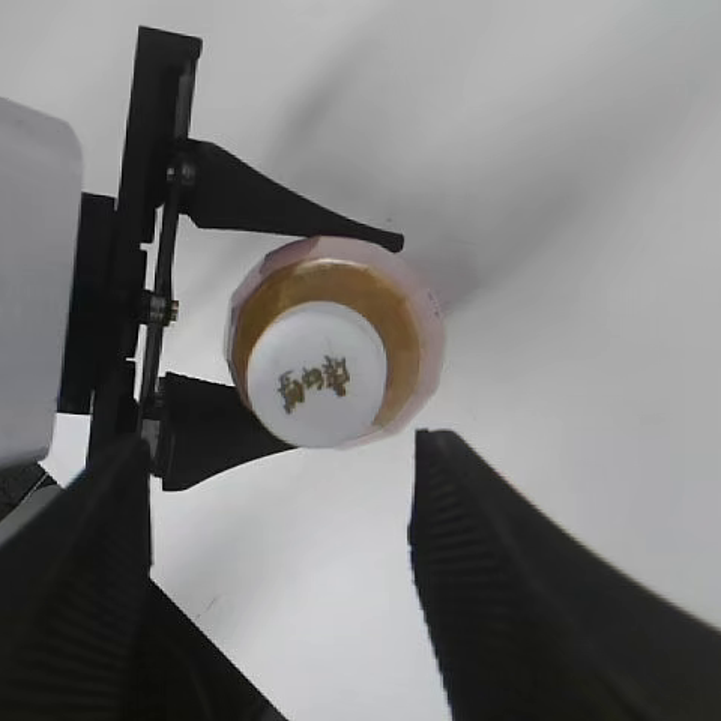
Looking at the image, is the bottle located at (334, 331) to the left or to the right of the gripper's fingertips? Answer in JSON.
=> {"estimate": "right"}
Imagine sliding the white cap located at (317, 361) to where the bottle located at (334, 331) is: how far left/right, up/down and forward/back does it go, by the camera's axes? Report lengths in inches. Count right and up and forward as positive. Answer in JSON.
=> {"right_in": 0.2, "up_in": 0.3, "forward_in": 0.0}
